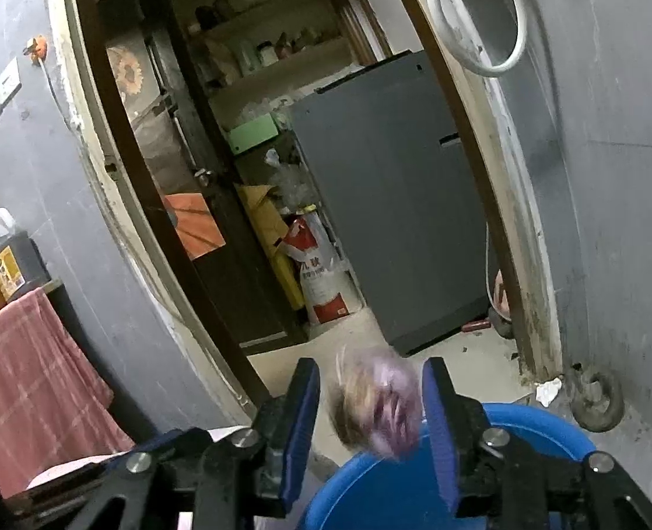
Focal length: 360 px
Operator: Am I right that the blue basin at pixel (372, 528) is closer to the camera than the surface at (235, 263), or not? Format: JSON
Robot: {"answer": true}
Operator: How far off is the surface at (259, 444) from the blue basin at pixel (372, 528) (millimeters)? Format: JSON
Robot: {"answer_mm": 339}
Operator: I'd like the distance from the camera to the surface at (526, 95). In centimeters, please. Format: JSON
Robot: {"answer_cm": 53.1}
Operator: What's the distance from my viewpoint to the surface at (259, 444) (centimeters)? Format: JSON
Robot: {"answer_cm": 7.5}
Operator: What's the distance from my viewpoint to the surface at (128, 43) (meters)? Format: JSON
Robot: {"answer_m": 1.210}
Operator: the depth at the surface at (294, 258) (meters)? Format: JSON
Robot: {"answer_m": 1.612}
